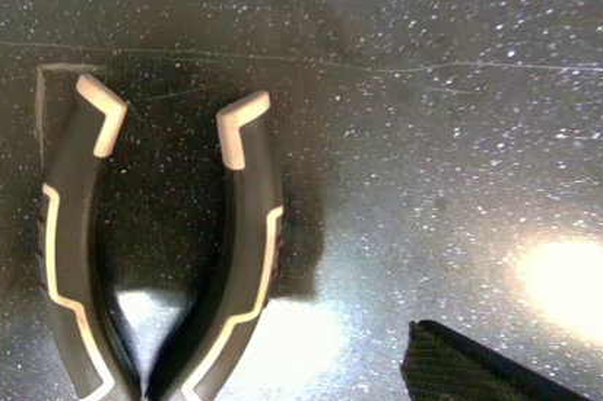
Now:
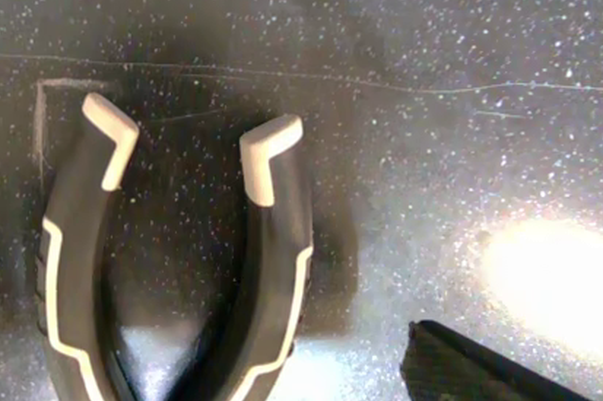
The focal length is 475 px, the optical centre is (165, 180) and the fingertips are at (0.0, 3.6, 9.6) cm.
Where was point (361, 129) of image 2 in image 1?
[326, 105]
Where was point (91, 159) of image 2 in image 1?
[84, 131]
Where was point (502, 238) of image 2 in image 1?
[459, 204]
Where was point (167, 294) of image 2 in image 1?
[155, 257]
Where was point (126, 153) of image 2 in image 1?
[115, 125]
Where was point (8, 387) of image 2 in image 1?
[12, 345]
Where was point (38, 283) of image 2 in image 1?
[39, 243]
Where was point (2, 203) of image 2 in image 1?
[7, 175]
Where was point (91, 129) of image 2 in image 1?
[83, 103]
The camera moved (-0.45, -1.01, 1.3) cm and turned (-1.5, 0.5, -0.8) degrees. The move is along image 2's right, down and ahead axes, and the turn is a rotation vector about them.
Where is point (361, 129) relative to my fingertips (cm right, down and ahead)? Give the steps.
Same point in image 1: (326, 105)
Lens distortion: small
With the camera's turn undone = (326, 105) rotated by (1.5, -0.5, 0.8) degrees = (323, 95)
Disparity in x = 323 - 361 = -38 px
Pixels from centre = 323 - 165 = 158 px
Depth = (focal length · move right - pixels from centre · move ahead) / disparity = (475 · (-0.45) - 158 · 1.3) / (-38) = (-213.75 - 205.4) / (-38) = -419.15 / (-38) = 11.0 cm
Right of the camera = (x - centre x) · depth / focal length = (361 - 165) · 11.0 / 475 = 4.5 cm
Down from the camera = (y - centre y) · depth / focal length = (129 - 180) · 11.0 / 475 = -1.2 cm
Offset = (right, down, depth) - fingertips = (4.5, -1.2, 11.0) - (0.0, 3.6, 9.6) = (4.5, -4.8, 1.4) cm
If I closed now, would that point be between the fingertips? no
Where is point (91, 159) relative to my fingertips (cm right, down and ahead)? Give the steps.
Same point in image 1: (84, 131)
Lens distortion: small
With the camera's turn undone = (84, 131) rotated by (1.5, -0.5, 0.8) degrees = (80, 117)
Disparity in y = 117 - 159 = -42 px
Pixels from centre = 117 - 180 = -63 px
Depth = (focal length · move down - pixels from centre · move ahead) / disparity = (475 · (-1.01) - (-63) · 1.3) / (-42) = (-479.75 - (-81.9)) / (-42) = -397.85 / (-42) = 9.5 cm
Right of the camera = (x - centre x) · depth / focal length = (91 - 165) · 9.5 / 475 = -1.5 cm
Down from the camera = (y - centre y) · depth / focal length = (159 - 180) · 9.5 / 475 = -0.4 cm
Offset = (right, down, depth) - fingertips = (-1.5, -0.4, 9.5) - (0.0, 3.6, 9.6) = (-1.5, -4.0, -0.1) cm
If I closed now, would that point be between the fingertips? no
